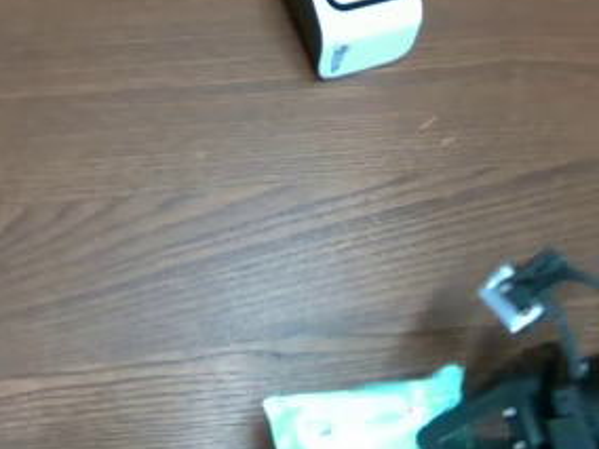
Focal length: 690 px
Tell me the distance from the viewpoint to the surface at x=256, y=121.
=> 558 millimetres
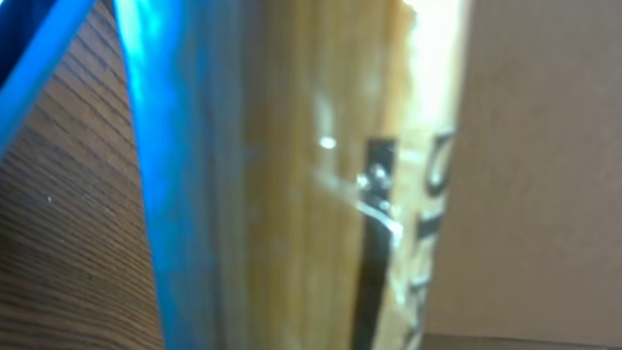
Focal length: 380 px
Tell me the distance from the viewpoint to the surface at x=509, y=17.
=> 187 millimetres
